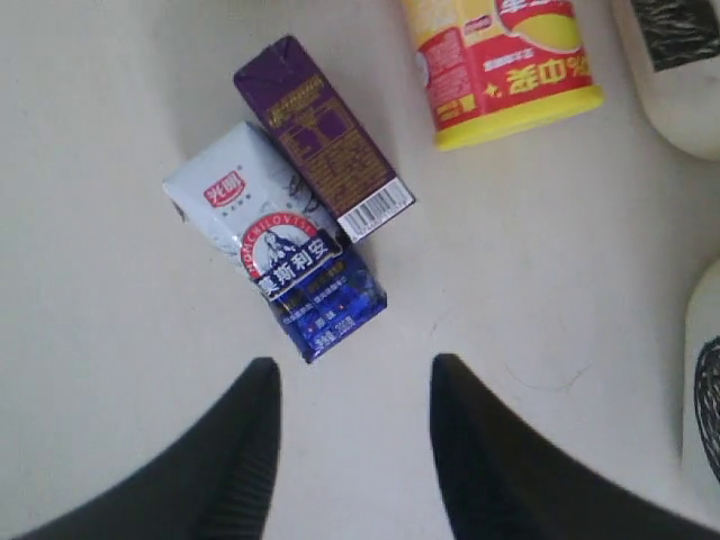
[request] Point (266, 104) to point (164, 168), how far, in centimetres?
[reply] 8.2 cm.
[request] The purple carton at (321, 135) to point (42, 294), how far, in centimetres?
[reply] 16.8 cm.
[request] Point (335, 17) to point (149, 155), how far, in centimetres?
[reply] 11.5 cm.
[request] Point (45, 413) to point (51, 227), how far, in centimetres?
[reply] 9.4 cm.
